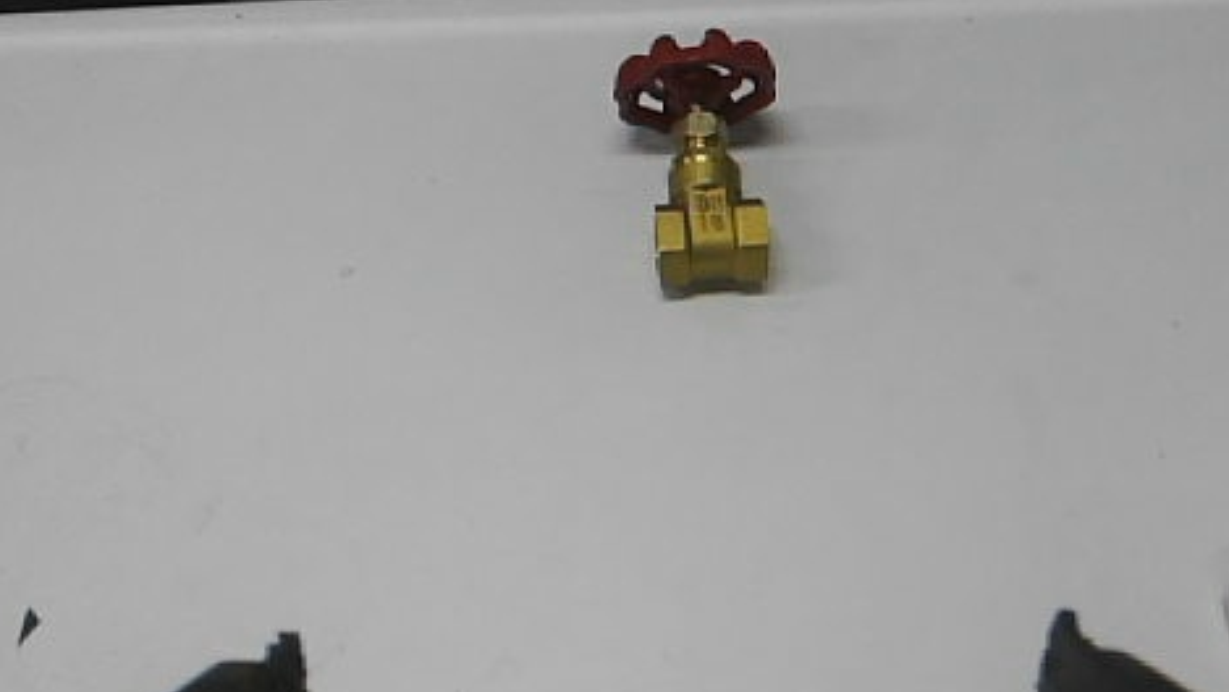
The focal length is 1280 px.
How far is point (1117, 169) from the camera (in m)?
0.424
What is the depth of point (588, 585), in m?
0.359
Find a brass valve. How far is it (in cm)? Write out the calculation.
Location: (690, 93)
Opposite edges: (695, 48), (695, 292)
Size in pixels = 292 - 48 = 244 px
True size ≈ 7.3 cm
Distance from the camera = focal length * true size / size in pixels = 1280 * 7.3 / 244 = 38.3 cm
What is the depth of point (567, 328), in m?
0.397
